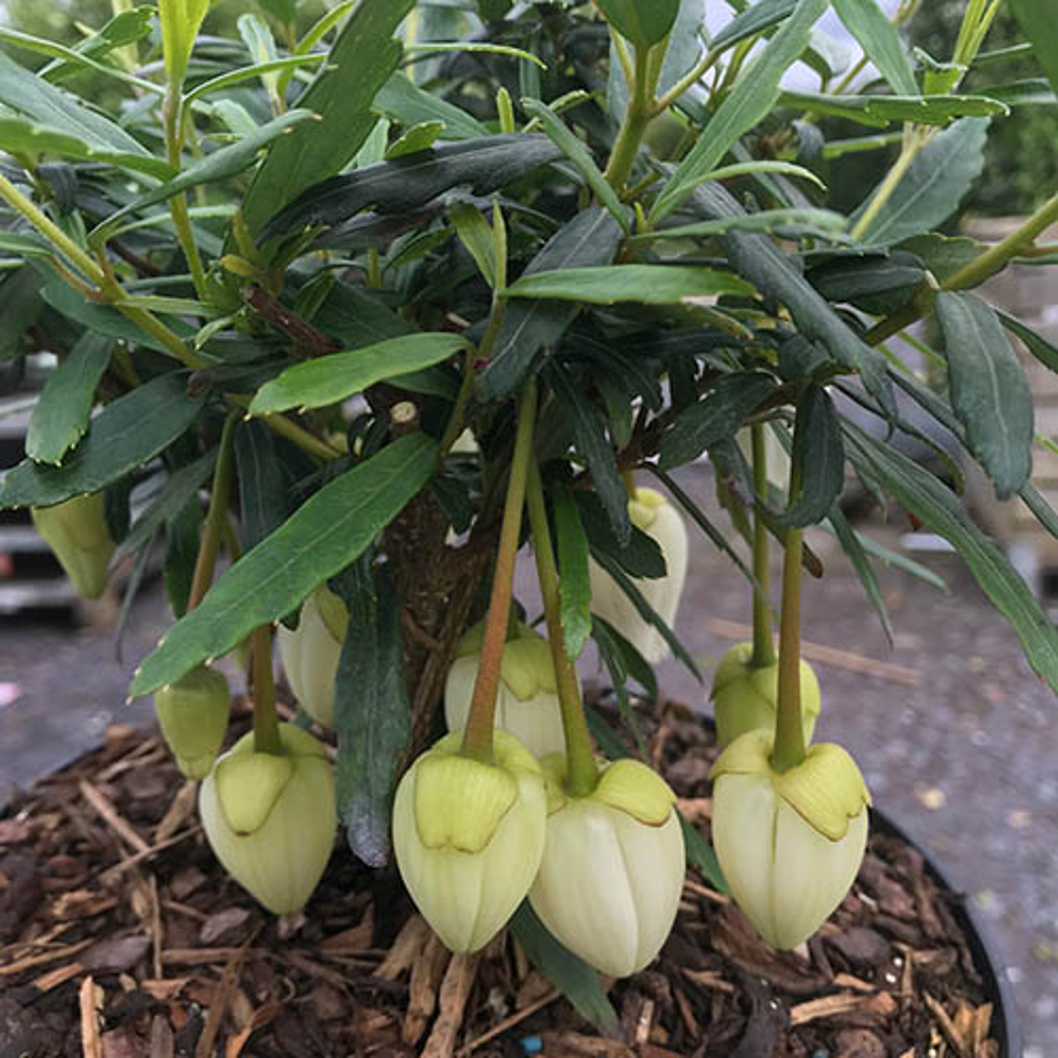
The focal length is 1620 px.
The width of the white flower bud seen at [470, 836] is 1.8 centimeters.
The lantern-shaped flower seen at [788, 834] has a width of 2.0 centimeters.
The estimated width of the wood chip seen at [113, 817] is 0.3 centimeters.
